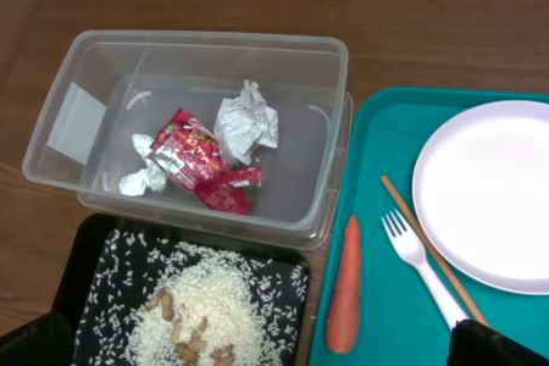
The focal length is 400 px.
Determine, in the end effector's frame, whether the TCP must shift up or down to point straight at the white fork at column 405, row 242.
down
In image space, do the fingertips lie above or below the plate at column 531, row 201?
below
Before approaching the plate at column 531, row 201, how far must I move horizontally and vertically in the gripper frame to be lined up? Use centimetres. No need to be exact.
25 cm right and 10 cm down
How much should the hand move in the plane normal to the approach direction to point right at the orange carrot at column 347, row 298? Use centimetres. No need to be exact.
8 cm right and 18 cm down
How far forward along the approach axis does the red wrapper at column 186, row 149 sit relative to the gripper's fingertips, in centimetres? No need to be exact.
about 33 cm
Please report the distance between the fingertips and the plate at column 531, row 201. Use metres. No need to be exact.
about 0.38 m
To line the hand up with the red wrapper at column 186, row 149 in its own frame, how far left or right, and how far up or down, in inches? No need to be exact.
3 in left and 3 in down
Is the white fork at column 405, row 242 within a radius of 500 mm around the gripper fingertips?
yes
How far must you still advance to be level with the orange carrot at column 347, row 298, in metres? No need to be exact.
about 0.22 m
